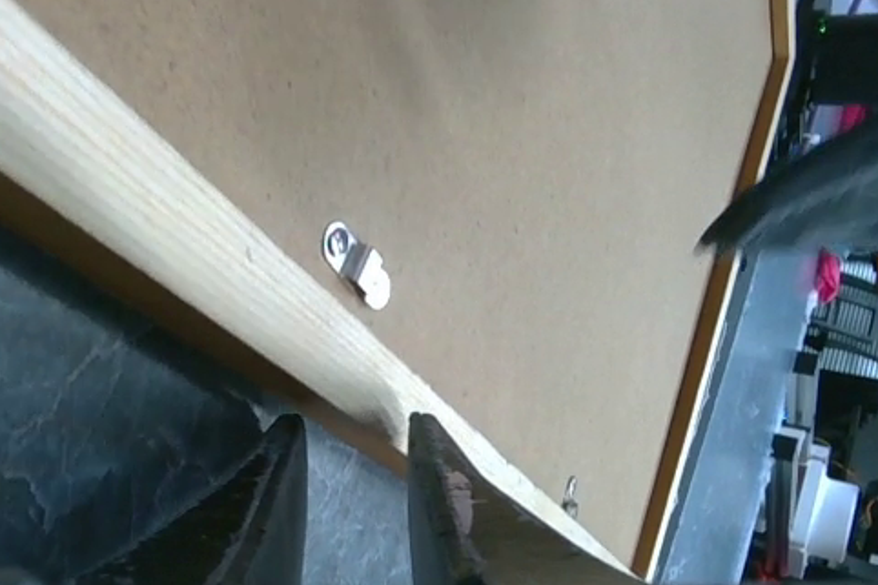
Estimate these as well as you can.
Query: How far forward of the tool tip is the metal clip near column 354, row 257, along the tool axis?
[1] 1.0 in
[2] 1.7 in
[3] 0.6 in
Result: [1]
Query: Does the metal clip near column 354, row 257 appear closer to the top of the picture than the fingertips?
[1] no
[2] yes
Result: [2]
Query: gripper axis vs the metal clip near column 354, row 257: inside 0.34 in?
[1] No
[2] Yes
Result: [1]
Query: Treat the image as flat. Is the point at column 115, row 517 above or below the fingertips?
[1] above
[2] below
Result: [2]
